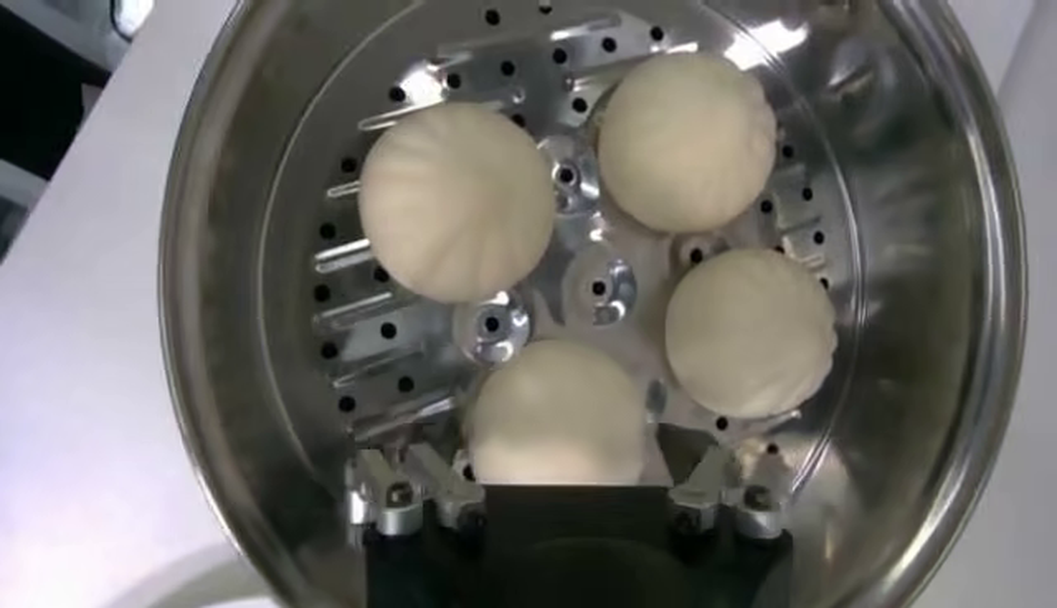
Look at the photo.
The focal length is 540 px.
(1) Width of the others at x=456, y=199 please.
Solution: 69 mm
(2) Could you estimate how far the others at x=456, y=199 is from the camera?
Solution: 180 mm
